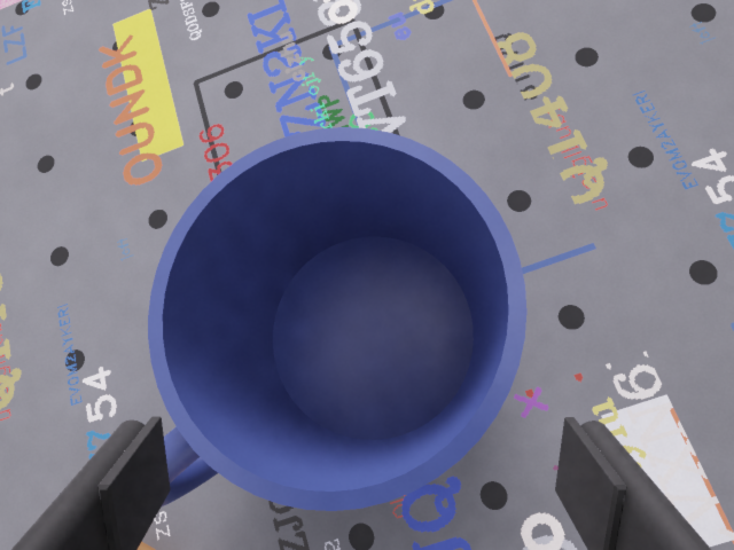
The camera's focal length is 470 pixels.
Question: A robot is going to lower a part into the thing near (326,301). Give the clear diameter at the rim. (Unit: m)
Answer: 0.082

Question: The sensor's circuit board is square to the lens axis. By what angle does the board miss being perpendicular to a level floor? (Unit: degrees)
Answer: 74

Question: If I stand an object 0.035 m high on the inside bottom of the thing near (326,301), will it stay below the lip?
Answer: yes

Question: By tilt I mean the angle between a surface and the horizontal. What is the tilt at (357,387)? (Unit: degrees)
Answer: 0

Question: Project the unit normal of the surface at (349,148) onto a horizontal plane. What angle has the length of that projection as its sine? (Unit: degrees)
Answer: 89

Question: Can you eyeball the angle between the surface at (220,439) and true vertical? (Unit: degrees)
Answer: 1

